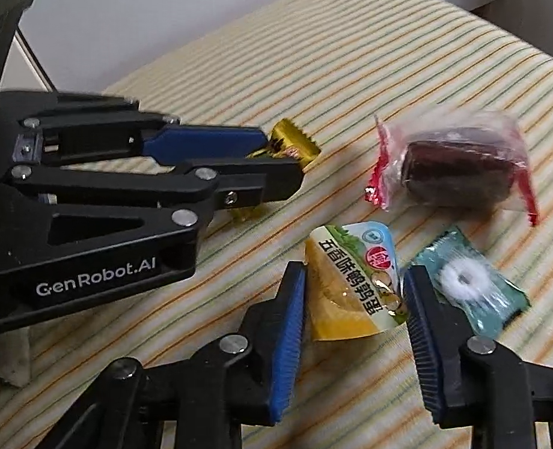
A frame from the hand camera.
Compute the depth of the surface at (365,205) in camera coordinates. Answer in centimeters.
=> Somewhere near 16.0 centimeters.
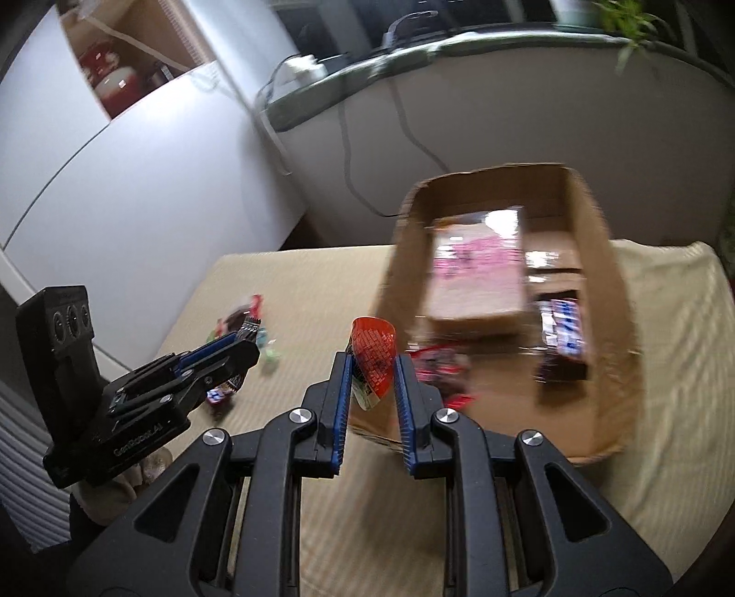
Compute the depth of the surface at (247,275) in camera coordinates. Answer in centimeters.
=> Somewhere near 43.9 centimeters.
